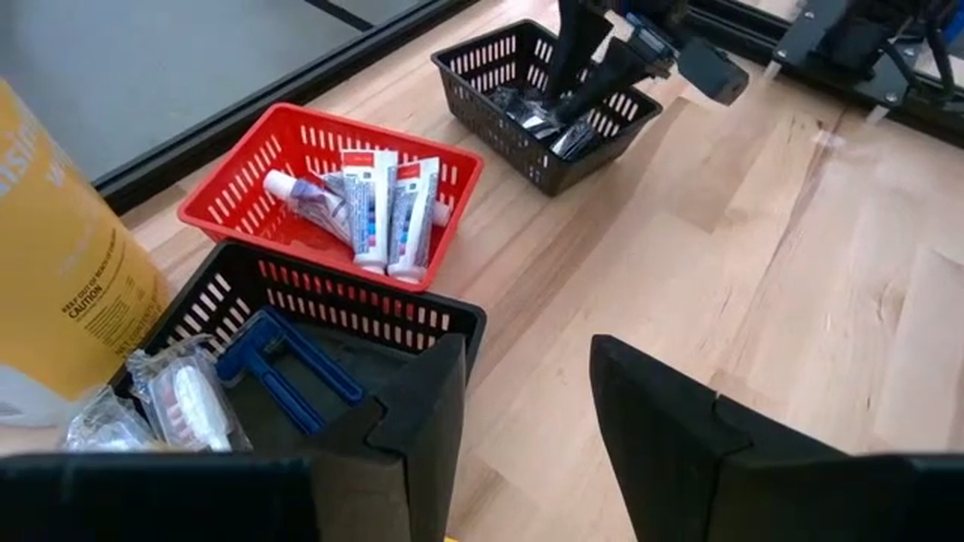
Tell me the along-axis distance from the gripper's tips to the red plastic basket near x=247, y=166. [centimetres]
22.7 centimetres

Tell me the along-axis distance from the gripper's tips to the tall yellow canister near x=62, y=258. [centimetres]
9.7 centimetres

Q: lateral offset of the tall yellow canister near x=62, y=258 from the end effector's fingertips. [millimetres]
Left 189 millimetres

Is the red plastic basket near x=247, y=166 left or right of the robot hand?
Left

